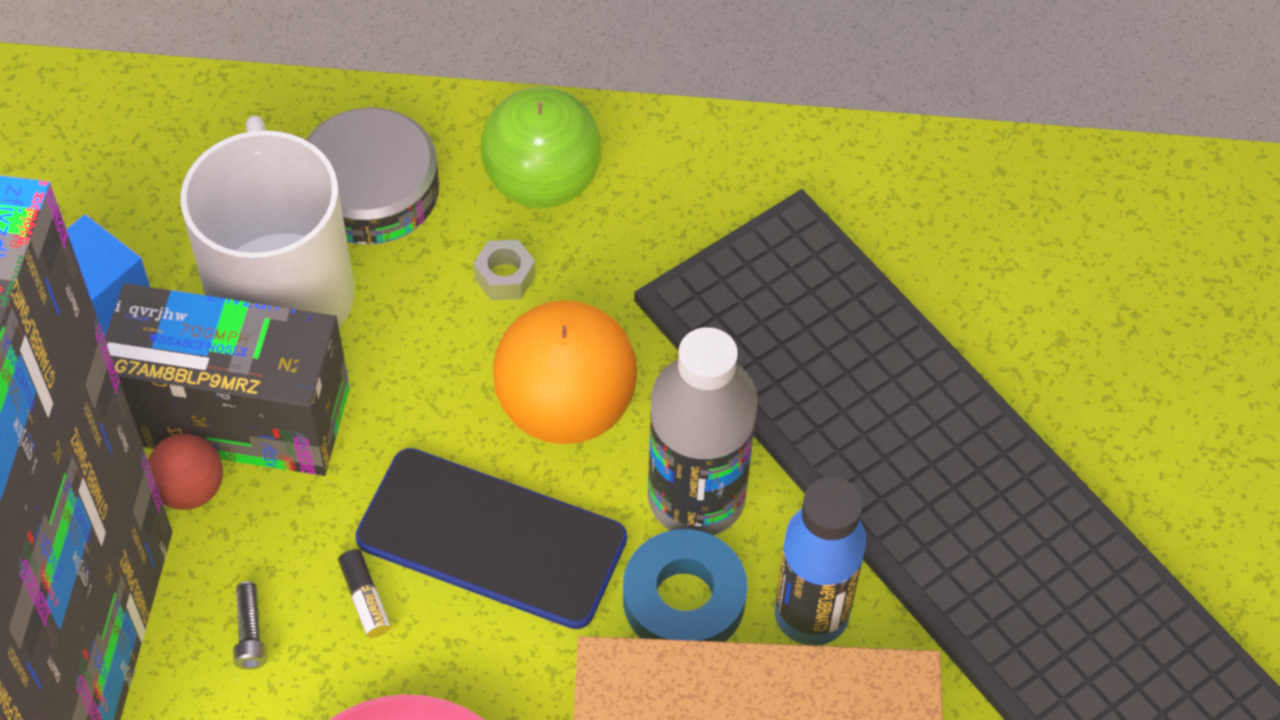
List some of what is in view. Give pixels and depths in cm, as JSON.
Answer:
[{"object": "box", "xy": [231, 375], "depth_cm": 122.9}, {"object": "can", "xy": [380, 172], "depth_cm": 135.9}]

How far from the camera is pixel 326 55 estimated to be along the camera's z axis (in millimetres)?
2479

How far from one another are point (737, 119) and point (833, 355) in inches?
7.65

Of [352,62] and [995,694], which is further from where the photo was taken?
[352,62]

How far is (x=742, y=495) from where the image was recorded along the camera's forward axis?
125.8 cm

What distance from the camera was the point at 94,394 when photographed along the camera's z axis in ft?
3.565

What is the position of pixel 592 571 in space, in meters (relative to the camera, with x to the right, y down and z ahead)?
(-0.027, 0.118, 1.250)

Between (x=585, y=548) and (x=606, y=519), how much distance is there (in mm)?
22

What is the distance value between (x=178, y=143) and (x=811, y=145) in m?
0.400

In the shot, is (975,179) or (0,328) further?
(975,179)

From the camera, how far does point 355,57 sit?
8.129 ft

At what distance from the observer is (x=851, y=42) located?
250.1 centimetres

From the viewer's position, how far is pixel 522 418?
1261 mm

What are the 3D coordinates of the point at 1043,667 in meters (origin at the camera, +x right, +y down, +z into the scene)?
(0.219, 0.167, 1.215)

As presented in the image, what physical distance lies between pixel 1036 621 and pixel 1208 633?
0.311ft

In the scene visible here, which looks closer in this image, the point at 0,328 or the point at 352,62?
the point at 0,328

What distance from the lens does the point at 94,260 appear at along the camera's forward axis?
4.247 ft

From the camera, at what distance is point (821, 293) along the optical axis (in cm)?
134.0
